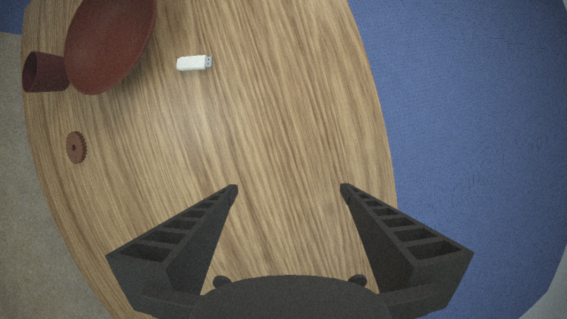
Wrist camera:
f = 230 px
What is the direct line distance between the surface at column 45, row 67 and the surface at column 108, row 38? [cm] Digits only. 12.3
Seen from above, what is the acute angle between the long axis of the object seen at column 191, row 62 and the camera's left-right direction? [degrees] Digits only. 2
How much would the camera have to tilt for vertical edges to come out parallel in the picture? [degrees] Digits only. 79
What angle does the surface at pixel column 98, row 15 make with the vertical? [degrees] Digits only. 49
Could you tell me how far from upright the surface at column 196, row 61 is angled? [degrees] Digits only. 89
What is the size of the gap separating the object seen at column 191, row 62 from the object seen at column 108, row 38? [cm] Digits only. 4.5
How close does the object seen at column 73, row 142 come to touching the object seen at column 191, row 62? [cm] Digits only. 22.2
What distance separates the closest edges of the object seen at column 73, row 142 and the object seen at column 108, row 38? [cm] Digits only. 9.5
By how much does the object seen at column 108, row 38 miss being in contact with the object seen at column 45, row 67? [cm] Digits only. 3.6
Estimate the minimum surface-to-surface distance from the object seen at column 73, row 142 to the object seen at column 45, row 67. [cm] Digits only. 8.5
